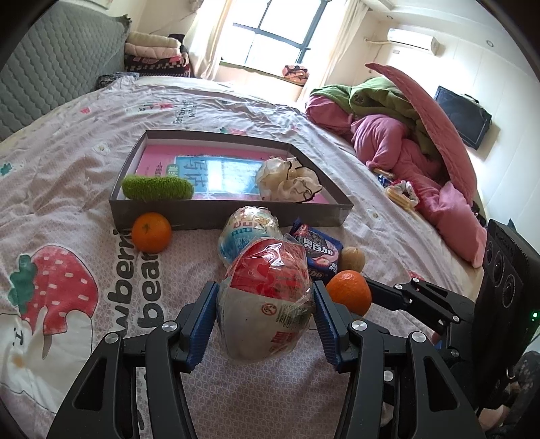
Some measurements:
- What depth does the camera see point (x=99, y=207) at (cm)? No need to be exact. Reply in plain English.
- Point (x=99, y=207) appears at a camera distance of 18 centimeters.
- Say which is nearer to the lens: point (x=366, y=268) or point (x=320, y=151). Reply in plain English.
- Looking at point (x=366, y=268) and point (x=320, y=151), the camera sits closer to point (x=366, y=268).
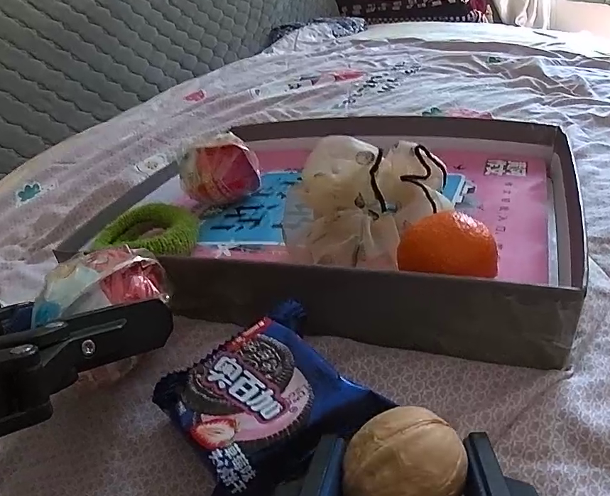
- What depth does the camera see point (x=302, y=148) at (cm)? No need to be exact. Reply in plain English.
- Point (x=302, y=148) appears at a camera distance of 40 centimeters.
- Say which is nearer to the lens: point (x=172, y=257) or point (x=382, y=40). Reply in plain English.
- Looking at point (x=172, y=257) and point (x=382, y=40), the camera sits closer to point (x=172, y=257).
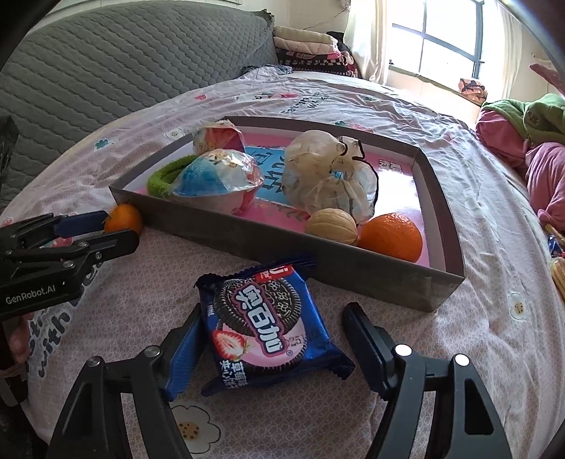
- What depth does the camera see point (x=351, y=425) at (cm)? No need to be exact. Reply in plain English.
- Point (x=351, y=425) appears at a camera distance of 7 centimeters.
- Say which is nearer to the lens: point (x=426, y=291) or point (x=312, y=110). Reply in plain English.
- Looking at point (x=426, y=291) and point (x=312, y=110), the camera sits closer to point (x=426, y=291).
